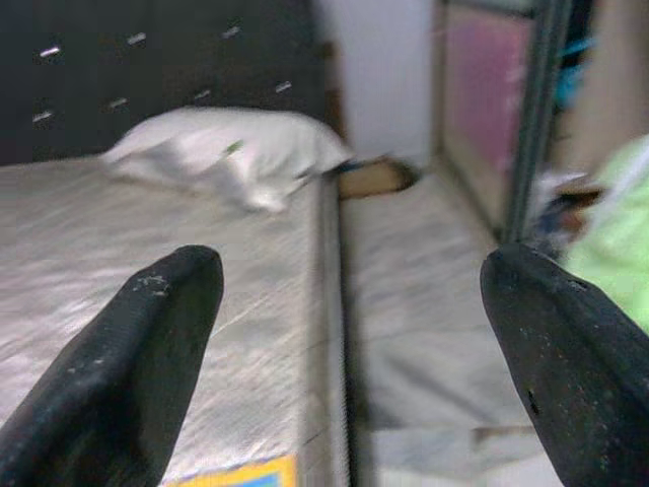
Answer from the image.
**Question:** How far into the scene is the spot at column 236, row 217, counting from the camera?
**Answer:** The depth is 90.4 centimeters.

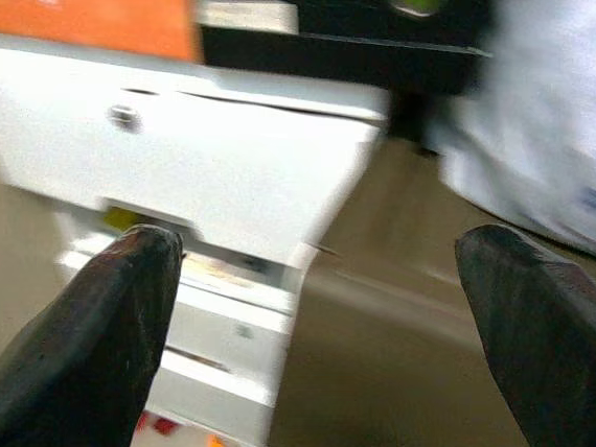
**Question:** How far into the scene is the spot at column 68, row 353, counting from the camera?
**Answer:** The depth is 5.5 centimeters.

